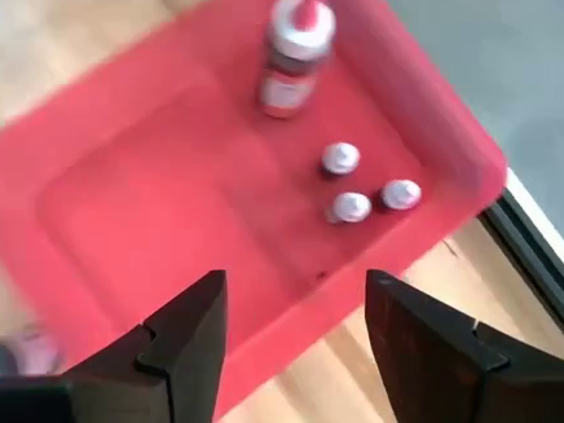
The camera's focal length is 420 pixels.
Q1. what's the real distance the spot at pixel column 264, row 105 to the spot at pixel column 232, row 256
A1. about 10.4cm

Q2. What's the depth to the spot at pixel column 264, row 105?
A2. about 27.9cm

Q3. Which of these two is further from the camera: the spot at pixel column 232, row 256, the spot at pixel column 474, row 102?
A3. the spot at pixel column 474, row 102

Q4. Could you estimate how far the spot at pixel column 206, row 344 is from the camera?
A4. about 8.0cm

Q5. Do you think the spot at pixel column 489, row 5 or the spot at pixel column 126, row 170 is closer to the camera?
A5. the spot at pixel column 126, row 170

